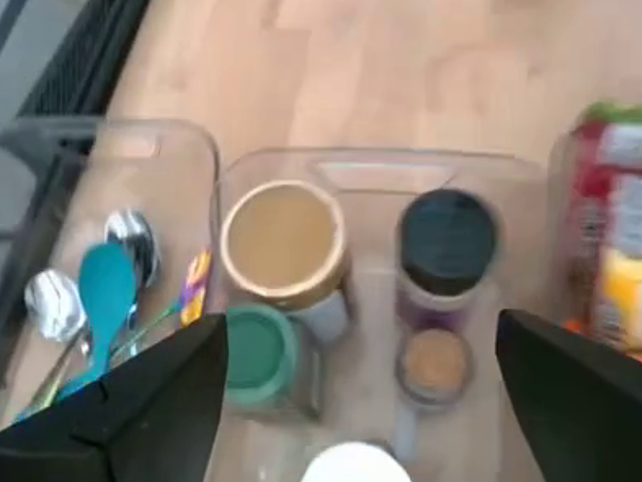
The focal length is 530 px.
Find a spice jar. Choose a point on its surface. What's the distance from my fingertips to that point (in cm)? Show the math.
Where the fingertips would meet: pixel (358, 328), depth ≈ 11.0 cm
Spice jar: pixel (445, 229), depth ≈ 22.9 cm
Ahead = object depth - fingertip depth = 22.9 - 11.0 = 11.9 cm
Right of the fingertips ≈ 4.8 cm
Down from the fingertips ≈ -2.2 cm
Distance = √(ahead² + right² + down²) = √(11.9² + 4.8² + (-2.2)²) = 13.0 cm
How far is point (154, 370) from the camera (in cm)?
7.8
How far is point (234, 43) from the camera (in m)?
0.45
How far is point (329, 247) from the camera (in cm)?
23.5
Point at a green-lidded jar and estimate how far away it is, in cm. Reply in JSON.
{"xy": [275, 374], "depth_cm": 21.8}
